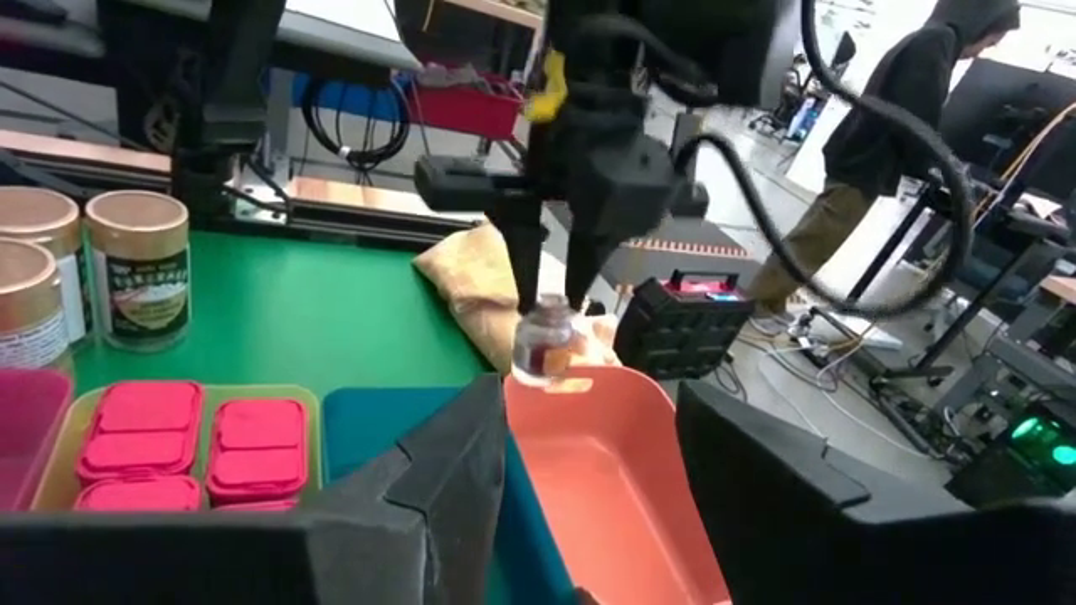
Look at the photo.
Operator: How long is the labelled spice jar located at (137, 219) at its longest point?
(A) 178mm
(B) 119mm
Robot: B
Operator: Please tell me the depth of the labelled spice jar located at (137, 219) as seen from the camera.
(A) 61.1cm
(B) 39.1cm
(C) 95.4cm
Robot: B
